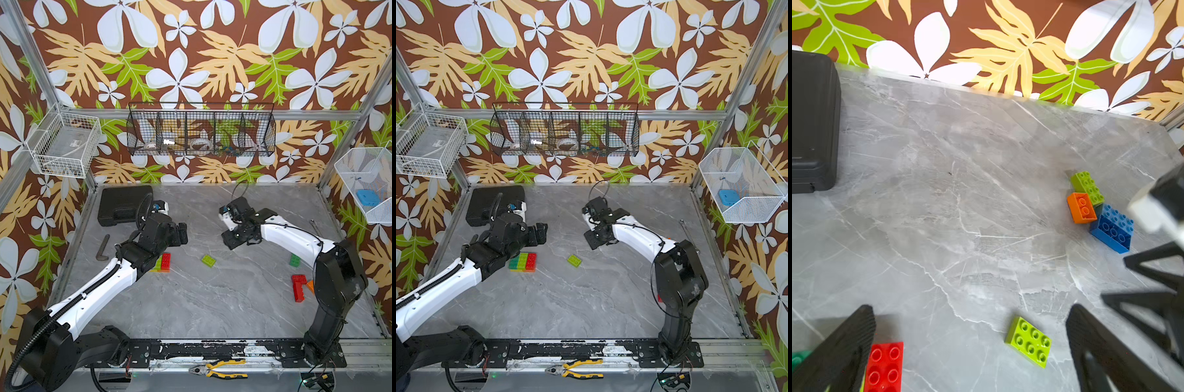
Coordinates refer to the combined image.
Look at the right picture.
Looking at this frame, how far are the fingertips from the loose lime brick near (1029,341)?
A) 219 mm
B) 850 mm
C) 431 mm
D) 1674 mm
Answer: A
